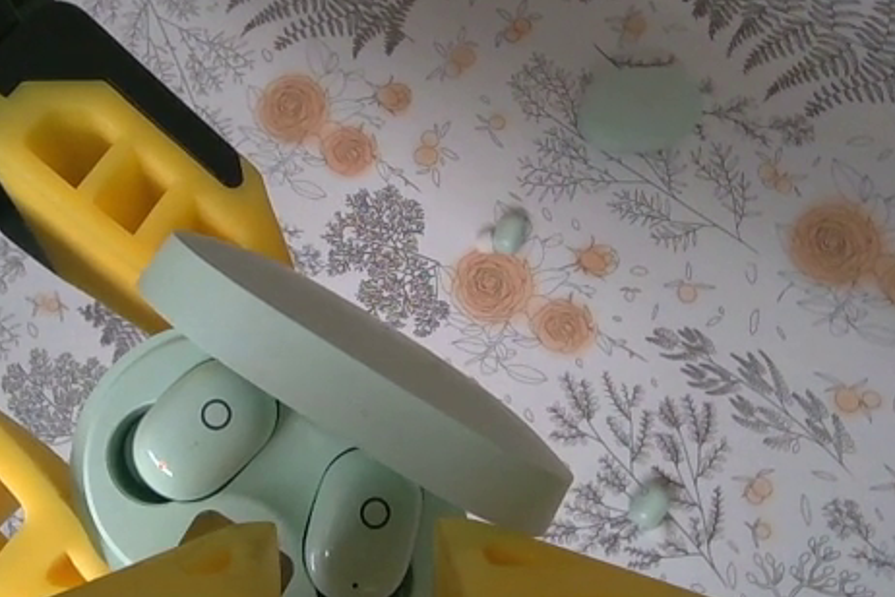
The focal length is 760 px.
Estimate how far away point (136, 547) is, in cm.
10.1
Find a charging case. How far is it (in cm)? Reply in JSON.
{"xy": [351, 382], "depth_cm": 8.1}
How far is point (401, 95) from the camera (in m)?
0.421
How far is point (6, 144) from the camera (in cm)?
10.6
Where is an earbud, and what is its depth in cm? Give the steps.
Pixel: (200, 433)
Endpoints: (162, 395), (239, 472)
Span in the image = sqrt((239 - 162)**2 + (472 - 395)**2) = 109 px
True span ~ 1.5 cm
Distance = focal length * true span / span in the image = 760 * 1.5 / 109 = 10.5 cm
